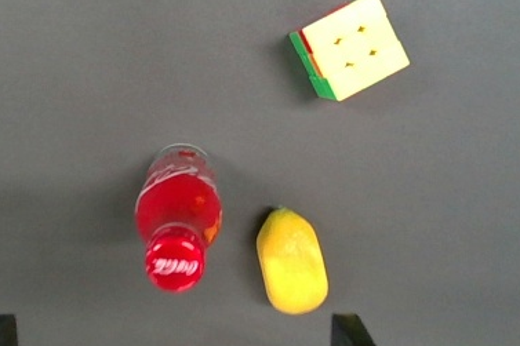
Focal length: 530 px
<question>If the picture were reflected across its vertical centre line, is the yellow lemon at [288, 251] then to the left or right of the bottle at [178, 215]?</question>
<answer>left</answer>
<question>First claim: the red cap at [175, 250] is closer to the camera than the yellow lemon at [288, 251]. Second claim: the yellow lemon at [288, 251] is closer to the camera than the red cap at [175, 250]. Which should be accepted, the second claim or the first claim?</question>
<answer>the first claim</answer>
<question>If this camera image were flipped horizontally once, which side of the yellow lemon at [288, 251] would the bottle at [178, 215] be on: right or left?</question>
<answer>right</answer>
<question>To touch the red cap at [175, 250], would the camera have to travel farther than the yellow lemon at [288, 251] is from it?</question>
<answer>no</answer>
